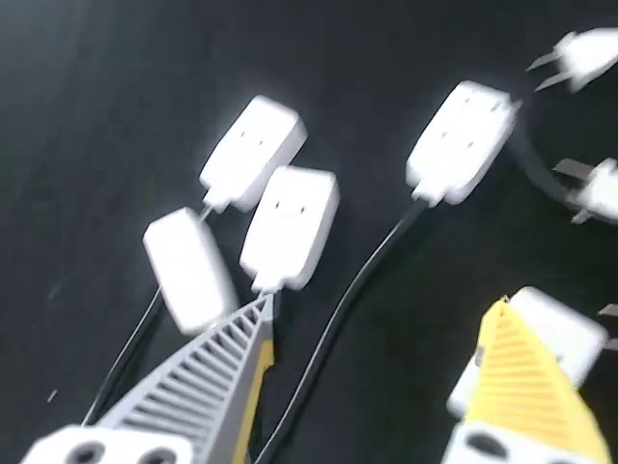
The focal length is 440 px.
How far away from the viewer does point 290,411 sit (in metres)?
0.175

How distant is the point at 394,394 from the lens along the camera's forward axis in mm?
171

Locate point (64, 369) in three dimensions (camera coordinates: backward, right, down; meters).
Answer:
(-0.203, -0.108, 0.066)

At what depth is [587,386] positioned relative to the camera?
0.524ft

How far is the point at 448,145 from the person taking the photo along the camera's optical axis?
0.191 m

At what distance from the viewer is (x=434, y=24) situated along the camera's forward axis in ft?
0.824

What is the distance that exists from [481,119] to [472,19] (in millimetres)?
90

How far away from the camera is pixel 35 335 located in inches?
8.42

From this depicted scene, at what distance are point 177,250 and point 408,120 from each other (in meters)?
0.132

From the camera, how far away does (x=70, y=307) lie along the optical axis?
0.217 m

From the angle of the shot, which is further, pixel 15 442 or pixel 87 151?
pixel 87 151

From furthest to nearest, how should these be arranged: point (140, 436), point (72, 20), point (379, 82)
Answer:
1. point (72, 20)
2. point (379, 82)
3. point (140, 436)

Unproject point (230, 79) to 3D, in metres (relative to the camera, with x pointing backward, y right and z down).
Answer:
(-0.264, -0.041, -0.088)

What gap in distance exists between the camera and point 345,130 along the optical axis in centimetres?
23.0

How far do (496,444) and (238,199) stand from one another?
0.527 ft

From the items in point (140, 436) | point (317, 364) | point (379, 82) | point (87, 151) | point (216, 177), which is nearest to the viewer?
point (140, 436)

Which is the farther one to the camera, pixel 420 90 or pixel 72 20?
pixel 72 20

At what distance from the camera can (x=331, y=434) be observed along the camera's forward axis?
170 mm

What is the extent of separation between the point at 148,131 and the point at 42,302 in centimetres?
10.8

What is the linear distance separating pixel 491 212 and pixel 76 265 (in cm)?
20.4

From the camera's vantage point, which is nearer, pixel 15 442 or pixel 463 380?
pixel 463 380

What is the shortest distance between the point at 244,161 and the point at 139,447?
155 millimetres

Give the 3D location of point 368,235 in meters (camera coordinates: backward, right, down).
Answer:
(-0.202, 0.032, 0.004)
